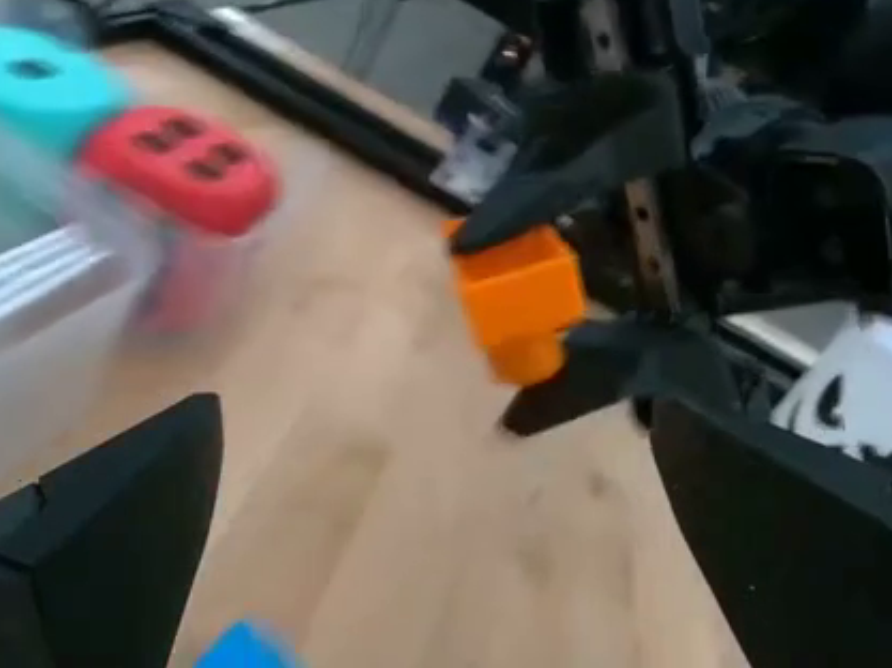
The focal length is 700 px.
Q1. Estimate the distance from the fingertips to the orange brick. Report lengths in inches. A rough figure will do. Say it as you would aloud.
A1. four inches

